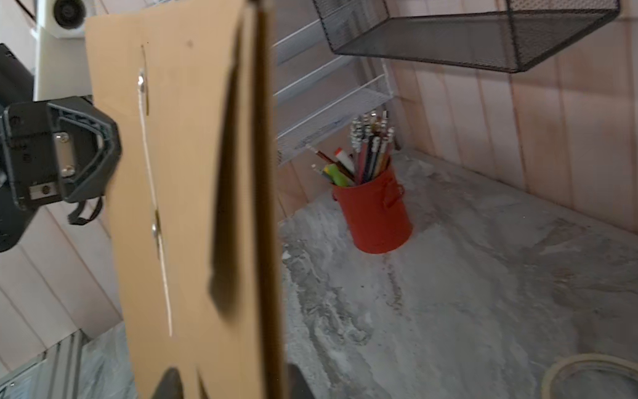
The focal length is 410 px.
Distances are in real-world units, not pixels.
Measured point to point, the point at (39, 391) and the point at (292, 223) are 20.5 inches apart.
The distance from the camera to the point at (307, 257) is 27.8 inches.
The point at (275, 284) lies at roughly 2.6 inches from the camera.
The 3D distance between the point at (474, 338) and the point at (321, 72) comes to 17.4 inches.
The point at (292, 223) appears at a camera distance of 31.5 inches.
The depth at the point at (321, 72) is 28.6 inches.
